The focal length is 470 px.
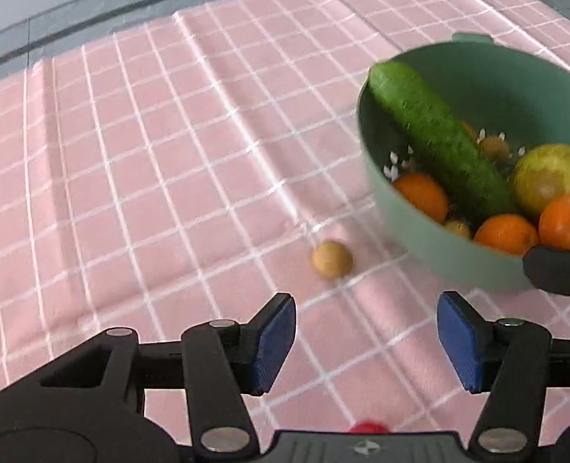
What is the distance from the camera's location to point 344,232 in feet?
1.04

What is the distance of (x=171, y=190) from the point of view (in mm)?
351

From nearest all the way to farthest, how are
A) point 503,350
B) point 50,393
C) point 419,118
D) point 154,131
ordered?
point 50,393, point 503,350, point 419,118, point 154,131

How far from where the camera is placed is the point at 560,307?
27.5 cm

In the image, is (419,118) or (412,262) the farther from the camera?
(412,262)

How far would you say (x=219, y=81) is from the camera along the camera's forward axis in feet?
1.38

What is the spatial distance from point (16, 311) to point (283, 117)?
26.5 centimetres

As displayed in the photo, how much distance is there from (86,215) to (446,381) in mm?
278

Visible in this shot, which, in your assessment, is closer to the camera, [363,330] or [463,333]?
[463,333]

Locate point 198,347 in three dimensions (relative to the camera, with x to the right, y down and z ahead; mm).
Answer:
(-19, 25, 98)

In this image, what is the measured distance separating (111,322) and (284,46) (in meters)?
0.32

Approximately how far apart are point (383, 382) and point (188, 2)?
137.5 centimetres

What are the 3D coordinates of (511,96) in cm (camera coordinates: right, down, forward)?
(17.7, -10.6, 33.2)

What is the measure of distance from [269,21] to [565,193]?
1.194 ft

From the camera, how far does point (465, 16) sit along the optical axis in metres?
0.49

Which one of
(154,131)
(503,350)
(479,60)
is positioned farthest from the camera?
(154,131)

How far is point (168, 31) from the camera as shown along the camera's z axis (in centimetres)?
48.5

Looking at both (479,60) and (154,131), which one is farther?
(154,131)

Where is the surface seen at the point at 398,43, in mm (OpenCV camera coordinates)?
(114, -195, 452)

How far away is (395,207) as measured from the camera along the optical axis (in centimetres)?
24.5

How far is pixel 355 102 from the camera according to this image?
15.70 inches

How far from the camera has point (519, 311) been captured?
27.6 cm

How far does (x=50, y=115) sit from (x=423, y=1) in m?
0.44
